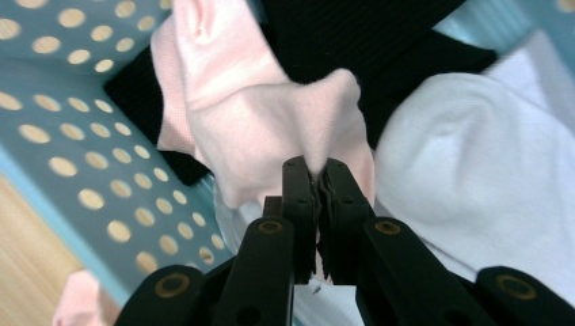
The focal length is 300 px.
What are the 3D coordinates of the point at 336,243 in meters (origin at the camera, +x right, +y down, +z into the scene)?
(0.013, 0.021, 0.078)

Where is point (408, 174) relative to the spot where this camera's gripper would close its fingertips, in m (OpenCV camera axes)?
(0.046, -0.001, 0.019)

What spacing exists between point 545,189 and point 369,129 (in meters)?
0.083

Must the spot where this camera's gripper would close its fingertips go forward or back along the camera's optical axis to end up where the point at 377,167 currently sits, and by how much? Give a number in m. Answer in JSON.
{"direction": "forward", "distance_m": 0.019}

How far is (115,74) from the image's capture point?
0.506ft

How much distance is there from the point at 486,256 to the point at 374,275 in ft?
0.351

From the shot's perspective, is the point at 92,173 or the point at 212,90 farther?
the point at 212,90

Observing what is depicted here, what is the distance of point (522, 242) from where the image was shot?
0.443ft

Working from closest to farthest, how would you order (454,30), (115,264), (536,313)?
(536,313), (115,264), (454,30)

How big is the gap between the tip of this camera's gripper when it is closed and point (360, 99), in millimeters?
52

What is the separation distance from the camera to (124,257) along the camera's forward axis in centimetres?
9.9

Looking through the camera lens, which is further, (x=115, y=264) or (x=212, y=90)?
(x=212, y=90)

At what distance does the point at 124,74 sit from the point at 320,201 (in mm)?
129

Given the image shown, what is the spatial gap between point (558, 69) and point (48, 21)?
0.222 meters

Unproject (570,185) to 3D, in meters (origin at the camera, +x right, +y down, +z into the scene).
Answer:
(0.131, 0.011, 0.135)

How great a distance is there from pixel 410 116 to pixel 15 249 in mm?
244

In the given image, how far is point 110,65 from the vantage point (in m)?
0.147

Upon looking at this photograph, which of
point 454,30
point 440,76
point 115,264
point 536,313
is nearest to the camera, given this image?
point 536,313

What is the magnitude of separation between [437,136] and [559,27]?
0.264 ft

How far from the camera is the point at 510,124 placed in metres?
0.124

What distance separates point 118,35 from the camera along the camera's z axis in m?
0.135

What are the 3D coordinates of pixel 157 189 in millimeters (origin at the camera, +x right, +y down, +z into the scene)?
(-61, 13, 139)

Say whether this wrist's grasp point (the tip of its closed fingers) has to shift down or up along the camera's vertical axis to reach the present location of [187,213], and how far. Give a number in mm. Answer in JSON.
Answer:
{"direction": "down", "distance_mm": 19}

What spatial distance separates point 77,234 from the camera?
3.58 inches

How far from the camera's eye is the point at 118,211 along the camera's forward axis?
4.34 inches

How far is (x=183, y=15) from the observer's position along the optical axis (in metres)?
0.132
